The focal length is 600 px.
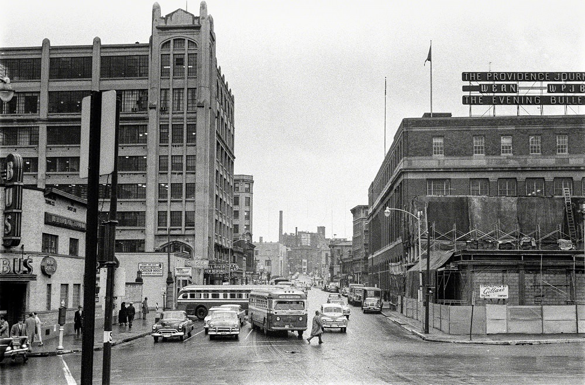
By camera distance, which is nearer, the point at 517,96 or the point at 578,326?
the point at 578,326

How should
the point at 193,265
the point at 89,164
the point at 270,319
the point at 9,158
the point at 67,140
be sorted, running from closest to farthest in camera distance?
the point at 89,164, the point at 9,158, the point at 270,319, the point at 193,265, the point at 67,140

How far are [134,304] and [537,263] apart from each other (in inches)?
1302

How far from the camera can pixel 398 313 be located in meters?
60.4

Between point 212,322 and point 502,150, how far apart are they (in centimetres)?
4924

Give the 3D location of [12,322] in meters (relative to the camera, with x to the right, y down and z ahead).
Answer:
(-14.54, 6.76, 31.17)

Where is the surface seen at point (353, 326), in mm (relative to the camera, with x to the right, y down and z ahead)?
(4473, 9824, 43906)

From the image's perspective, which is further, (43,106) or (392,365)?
(43,106)

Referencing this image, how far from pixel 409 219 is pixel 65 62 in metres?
48.2

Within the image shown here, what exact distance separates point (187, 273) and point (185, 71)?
30280mm

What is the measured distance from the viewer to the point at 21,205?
30594 millimetres

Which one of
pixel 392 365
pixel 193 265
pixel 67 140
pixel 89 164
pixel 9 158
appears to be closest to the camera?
pixel 89 164

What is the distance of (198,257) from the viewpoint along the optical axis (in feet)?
242

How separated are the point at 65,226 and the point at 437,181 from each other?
4791 centimetres

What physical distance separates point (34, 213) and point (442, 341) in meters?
23.3

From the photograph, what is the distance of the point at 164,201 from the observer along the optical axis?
248 ft

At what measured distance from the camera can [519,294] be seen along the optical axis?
43094mm

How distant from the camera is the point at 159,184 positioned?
7594cm

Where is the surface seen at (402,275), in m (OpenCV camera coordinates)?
(13.04, 9.91, 71.31)

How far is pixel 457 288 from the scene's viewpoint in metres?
47.4

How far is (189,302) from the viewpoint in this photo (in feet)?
169

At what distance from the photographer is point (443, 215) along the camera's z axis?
6141 centimetres

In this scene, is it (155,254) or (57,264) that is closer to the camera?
(57,264)
